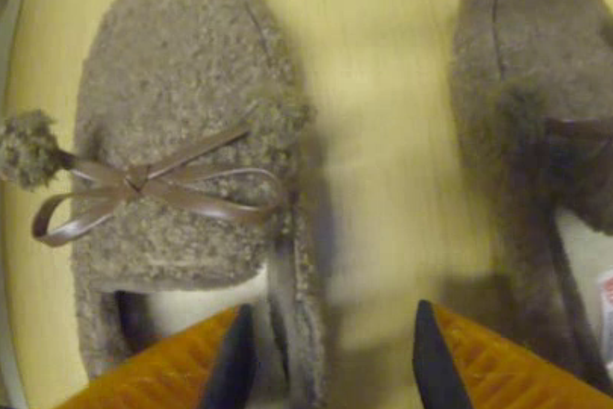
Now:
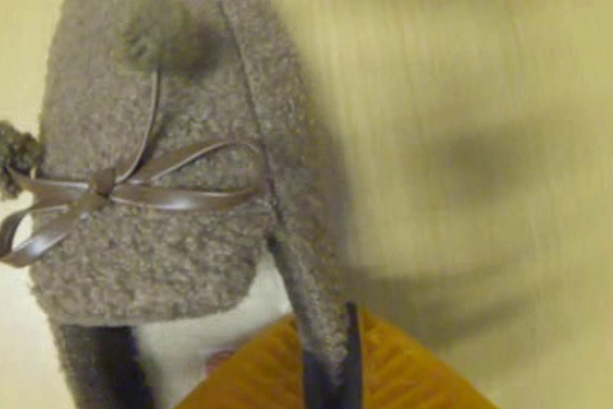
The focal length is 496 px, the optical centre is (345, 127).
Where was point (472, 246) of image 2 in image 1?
out of view
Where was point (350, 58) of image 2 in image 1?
out of view
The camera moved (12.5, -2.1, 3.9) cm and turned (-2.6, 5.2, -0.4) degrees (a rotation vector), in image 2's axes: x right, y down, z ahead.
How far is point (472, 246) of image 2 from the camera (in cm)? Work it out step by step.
Same point in image 1: out of view, so can't triangulate
Depth by eye: about 18.8 cm
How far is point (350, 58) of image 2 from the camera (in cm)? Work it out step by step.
Same point in image 1: out of view, so can't triangulate
Depth by eye: about 20.2 cm
